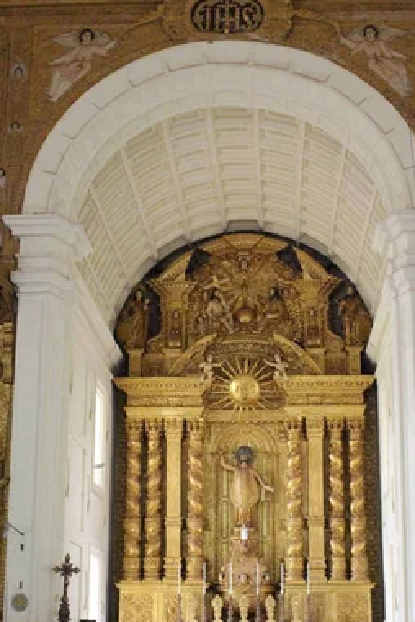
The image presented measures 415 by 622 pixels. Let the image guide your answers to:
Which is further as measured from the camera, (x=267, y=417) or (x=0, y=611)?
(x=267, y=417)

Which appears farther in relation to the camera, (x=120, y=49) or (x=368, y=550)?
(x=368, y=550)

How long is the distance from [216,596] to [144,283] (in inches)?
301

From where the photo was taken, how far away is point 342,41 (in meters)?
21.9

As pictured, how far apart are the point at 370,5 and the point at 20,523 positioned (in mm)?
10613

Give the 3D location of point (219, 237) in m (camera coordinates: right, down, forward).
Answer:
(0.30, -1.80, 30.88)

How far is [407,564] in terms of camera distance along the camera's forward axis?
20.4m

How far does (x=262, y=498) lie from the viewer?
29.8 metres

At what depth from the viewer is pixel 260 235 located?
1209 inches

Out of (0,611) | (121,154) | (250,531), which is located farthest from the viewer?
(250,531)

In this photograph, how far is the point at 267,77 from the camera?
22300mm

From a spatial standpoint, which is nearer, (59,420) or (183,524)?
(59,420)

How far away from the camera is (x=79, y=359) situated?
82.5 feet

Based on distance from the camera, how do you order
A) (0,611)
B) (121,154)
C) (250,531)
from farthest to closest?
(250,531) → (121,154) → (0,611)

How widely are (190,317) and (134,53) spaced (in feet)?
32.4

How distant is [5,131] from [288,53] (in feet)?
16.7

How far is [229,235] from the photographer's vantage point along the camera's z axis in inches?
1214

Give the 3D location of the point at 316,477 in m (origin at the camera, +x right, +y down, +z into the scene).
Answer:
(2.52, 3.86, 29.39)

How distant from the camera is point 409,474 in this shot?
67.4 ft

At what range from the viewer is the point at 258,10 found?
21982 millimetres

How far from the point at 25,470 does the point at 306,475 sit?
10746 millimetres

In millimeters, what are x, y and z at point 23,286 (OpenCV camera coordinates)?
(-3073, -410, 21125)

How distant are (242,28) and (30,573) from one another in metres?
9.88
